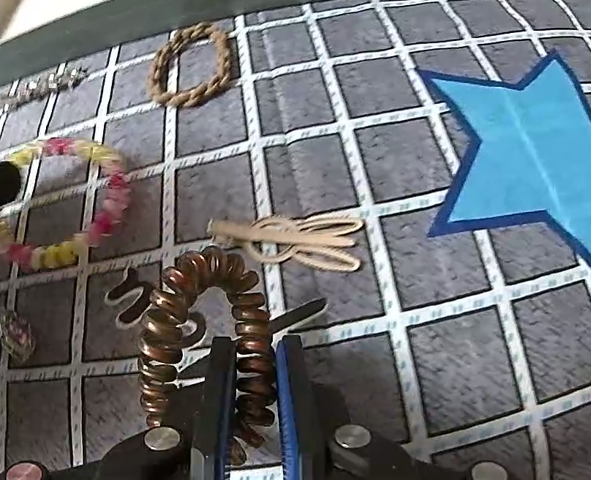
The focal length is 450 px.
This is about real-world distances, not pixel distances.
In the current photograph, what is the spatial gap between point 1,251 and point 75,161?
58 millimetres

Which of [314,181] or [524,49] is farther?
[524,49]

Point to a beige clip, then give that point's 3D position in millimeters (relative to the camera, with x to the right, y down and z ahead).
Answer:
[300,240], at (2, 0, 164)

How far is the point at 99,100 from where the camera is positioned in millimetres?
221

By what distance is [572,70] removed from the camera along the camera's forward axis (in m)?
0.190

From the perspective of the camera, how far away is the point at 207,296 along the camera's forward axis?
6.31 inches

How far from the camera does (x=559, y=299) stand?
0.465 ft

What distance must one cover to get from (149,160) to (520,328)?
167 millimetres

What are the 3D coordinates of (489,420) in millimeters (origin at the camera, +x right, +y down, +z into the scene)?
(63, 57, 127)

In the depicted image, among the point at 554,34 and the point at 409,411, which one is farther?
the point at 554,34

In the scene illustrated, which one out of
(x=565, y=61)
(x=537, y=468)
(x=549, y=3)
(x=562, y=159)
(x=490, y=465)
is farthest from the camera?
(x=549, y=3)

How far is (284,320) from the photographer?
0.152 meters

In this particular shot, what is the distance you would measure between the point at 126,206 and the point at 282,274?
2.97 inches

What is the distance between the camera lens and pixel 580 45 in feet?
0.652

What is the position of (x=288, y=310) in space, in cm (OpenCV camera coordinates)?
(-0.2, 2.4, 15.4)

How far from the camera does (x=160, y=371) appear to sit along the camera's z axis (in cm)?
11.2

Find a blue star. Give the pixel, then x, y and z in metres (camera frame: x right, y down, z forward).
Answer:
(543, 162), at (0.106, -0.032, 0.168)

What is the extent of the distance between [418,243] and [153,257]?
101 mm

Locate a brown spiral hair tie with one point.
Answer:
(192,294)

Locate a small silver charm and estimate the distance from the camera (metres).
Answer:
[11,330], 0.162 metres

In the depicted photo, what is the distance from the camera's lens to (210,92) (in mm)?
204
